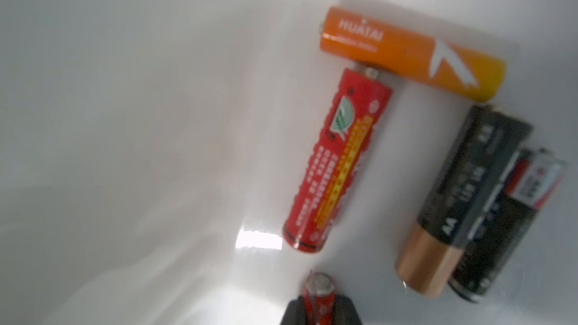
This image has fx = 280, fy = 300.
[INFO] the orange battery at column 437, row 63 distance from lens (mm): 68
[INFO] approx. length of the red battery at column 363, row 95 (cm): 5.2
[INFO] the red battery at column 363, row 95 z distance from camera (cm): 6.9
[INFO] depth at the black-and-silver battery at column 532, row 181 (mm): 72
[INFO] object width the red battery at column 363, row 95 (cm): 1.3
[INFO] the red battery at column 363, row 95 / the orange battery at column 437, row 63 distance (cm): 1.9
